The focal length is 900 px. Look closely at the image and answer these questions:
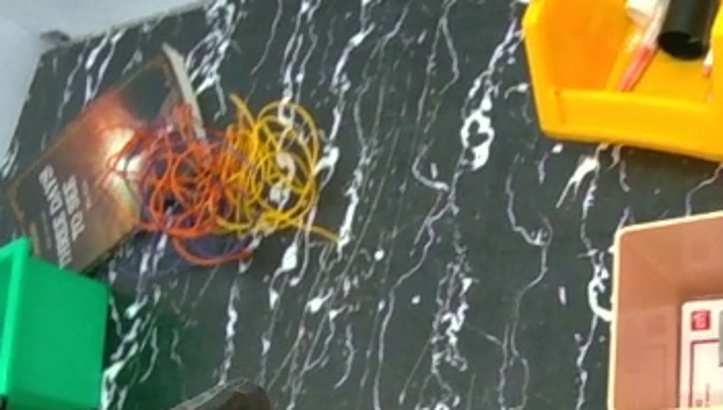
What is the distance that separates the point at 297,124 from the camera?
27.47 inches

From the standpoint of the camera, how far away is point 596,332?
46.0 cm

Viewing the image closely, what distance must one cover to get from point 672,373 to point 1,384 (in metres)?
0.46

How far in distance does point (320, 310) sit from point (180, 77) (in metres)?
0.29

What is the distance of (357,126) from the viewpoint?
0.66 m

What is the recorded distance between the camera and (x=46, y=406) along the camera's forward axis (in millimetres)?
671

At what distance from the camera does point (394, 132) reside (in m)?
0.63

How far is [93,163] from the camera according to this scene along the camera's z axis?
83.2cm

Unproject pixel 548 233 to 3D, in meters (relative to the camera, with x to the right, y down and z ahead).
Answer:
(0.108, 0.016, 0.508)

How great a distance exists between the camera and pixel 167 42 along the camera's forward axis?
86.6cm

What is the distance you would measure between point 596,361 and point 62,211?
535 mm

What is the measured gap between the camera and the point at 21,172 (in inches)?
35.43

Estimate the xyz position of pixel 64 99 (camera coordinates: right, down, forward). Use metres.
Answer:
(-0.272, -0.096, 0.940)

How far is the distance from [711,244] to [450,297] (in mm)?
199

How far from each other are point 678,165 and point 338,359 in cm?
24.3

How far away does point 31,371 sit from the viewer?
66.6 cm

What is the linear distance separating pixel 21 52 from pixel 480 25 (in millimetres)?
593

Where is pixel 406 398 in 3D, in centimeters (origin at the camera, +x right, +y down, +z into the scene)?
(2.7, 11.4, 52.5)
